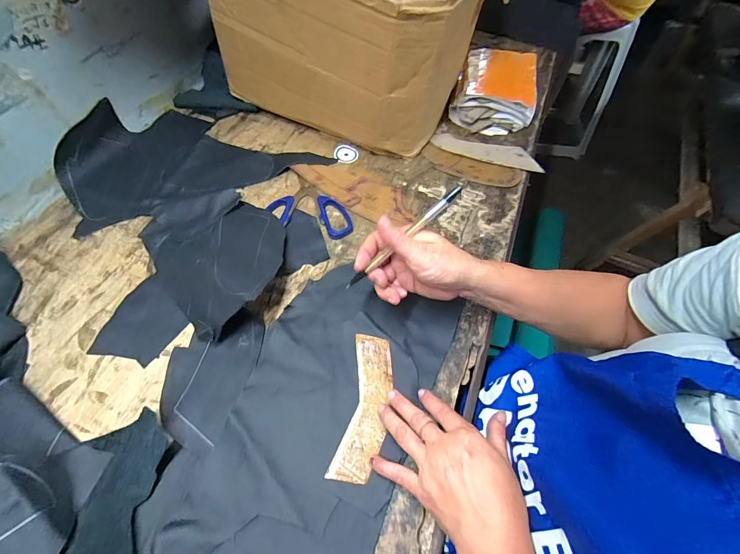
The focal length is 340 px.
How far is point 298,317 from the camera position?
1.294ft

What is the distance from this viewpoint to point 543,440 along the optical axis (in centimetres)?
27.4

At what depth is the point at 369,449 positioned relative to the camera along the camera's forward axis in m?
0.32

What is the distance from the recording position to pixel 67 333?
15.04 inches

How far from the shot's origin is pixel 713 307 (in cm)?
25.3

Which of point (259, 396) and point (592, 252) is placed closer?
point (259, 396)

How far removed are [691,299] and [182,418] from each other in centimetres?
45.3

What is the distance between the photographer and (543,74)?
2.385 feet

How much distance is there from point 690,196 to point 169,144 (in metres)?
1.31

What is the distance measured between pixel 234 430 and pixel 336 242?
25.4 cm

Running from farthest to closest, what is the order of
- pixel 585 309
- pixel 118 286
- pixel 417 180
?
pixel 417 180 → pixel 118 286 → pixel 585 309

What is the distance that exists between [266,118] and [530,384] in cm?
57.9

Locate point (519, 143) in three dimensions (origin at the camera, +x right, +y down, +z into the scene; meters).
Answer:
(0.262, -0.235, 0.604)

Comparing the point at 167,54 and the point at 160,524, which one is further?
the point at 167,54

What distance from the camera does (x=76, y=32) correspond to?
0.46 metres

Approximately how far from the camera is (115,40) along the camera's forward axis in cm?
50.5

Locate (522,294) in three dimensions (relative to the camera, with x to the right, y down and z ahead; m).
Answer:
(0.149, 0.017, 0.337)

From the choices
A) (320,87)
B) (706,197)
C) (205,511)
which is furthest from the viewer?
(706,197)

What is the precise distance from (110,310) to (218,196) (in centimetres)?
19.6

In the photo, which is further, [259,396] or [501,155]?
[501,155]

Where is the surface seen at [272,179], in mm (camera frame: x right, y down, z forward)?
(-151, -152, 532)

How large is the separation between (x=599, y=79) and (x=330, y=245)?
6.370 ft

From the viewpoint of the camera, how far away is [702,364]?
217 mm
